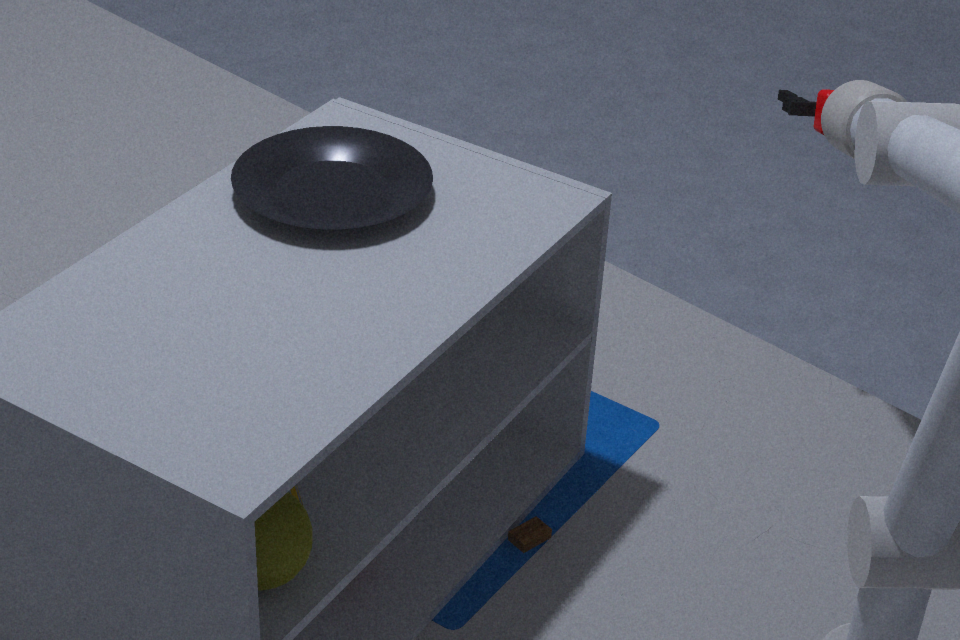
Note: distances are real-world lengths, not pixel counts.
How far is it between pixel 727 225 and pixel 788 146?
1.134ft

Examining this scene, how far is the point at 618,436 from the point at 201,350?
51.8cm

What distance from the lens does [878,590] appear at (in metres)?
1.215

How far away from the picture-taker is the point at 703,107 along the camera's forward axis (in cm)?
337.9

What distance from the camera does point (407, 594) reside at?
135.3 centimetres

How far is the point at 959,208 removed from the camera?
3.526 ft

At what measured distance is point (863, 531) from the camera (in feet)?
3.932

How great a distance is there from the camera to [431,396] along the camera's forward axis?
134.8 centimetres

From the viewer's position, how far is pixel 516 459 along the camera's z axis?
1499 mm

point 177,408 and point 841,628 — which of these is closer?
point 177,408

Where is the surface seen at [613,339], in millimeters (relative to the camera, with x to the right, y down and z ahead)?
(137, 20, 1675)

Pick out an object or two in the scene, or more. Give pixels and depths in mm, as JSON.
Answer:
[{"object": "plate", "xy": [331, 177], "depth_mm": 1352}]

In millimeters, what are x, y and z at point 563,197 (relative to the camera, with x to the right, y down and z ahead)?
(69, -102, 1350)

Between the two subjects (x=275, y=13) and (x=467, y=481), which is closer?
(x=467, y=481)

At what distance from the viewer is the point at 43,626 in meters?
1.229

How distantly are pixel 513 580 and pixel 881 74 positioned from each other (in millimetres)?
2432

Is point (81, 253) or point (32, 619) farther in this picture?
point (81, 253)

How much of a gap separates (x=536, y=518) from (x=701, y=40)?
2.385 metres
